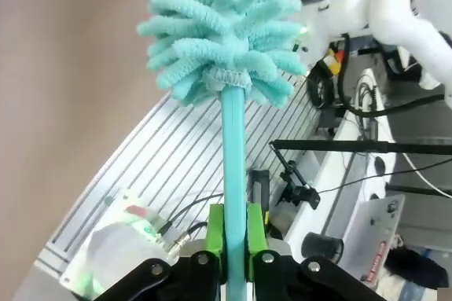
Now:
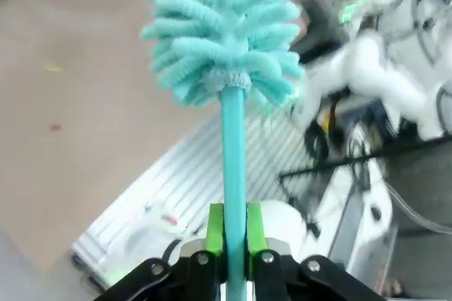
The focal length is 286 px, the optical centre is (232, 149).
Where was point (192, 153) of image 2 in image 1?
[163, 121]
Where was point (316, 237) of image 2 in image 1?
[313, 208]
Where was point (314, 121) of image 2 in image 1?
[321, 62]
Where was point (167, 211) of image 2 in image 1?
[133, 202]
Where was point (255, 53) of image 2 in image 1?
moved
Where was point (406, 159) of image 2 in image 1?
[409, 94]
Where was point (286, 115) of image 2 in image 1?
hidden
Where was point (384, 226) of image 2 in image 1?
[386, 182]
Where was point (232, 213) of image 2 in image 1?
moved
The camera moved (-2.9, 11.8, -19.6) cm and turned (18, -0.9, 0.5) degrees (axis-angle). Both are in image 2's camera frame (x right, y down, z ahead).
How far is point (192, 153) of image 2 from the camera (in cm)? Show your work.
Match in image 1: (163, 121)
Lens distortion: small
Without the rotation = (163, 121) rotated by (-18, 0.9, -0.5) degrees = (167, 212)
Disparity in y = 212 - 153 = 59 px
Pixels from centre = 212 - 149 = 63 px
Depth = (focal length * move down - pixels from centre * move ahead) / disparity = (286 * 11.8 - 63 * (-19.6)) / 59 = (3374.8 - (-1234.8)) / 59 = 4609.6 / 59 = 78.1 cm
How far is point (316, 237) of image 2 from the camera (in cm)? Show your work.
Match in image 1: (313, 208)
Lens distortion: too large to triangulate
Estimated depth ~ 91.1 cm
